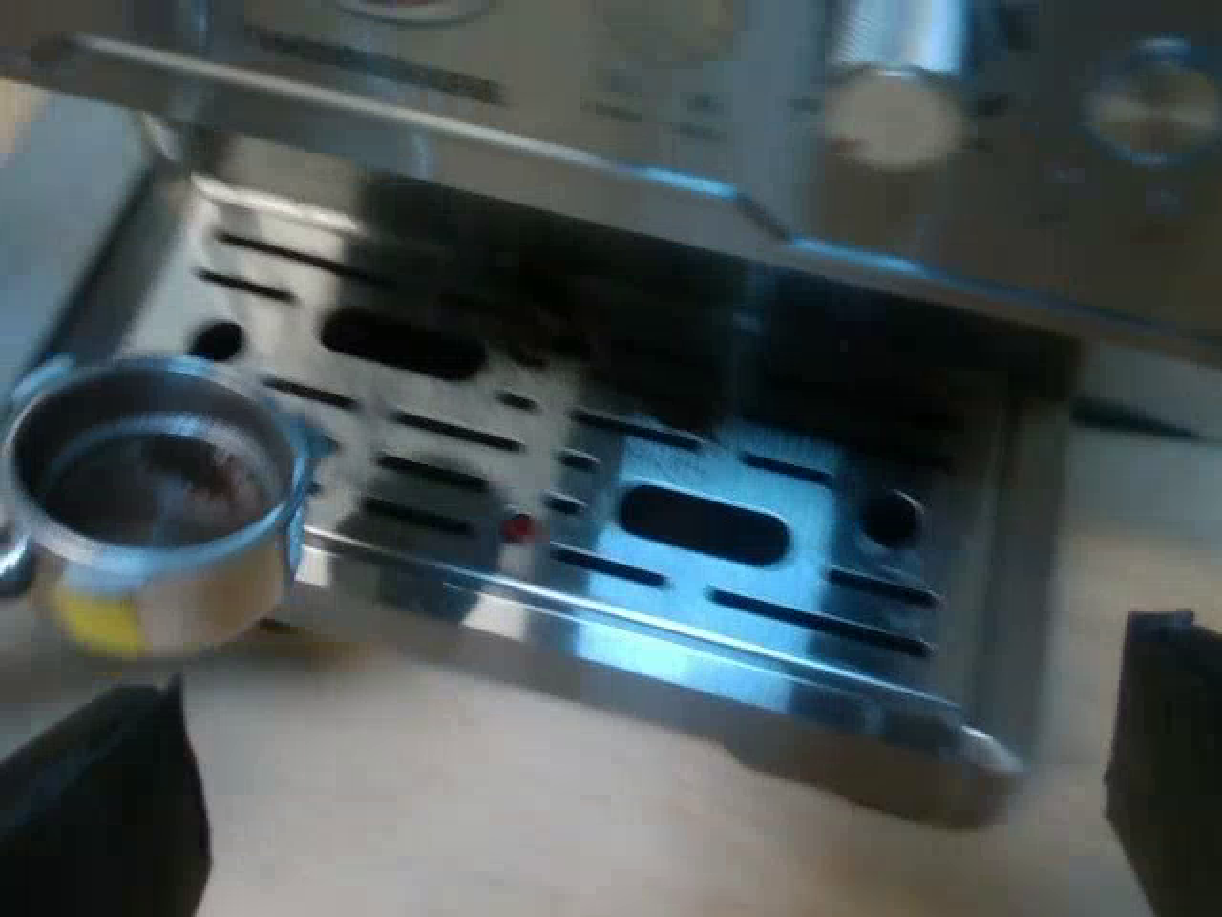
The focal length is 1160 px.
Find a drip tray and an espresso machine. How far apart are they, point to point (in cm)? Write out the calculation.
Drip tray: pixel (722, 514), depth ≈ 36.2 cm
Espresso machine: pixel (680, 316), depth ≈ 39.1 cm
Offset across the image ≈ 6.7 cm
Depth offset = 39.1 - 36.2 = 2.9 cm
Total distance = √(offset across the image² + depth offset²) = √(6.7² + 2.9²) = 7.3 cm
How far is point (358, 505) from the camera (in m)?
0.358
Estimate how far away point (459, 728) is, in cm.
38.4
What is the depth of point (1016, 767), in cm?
33.6
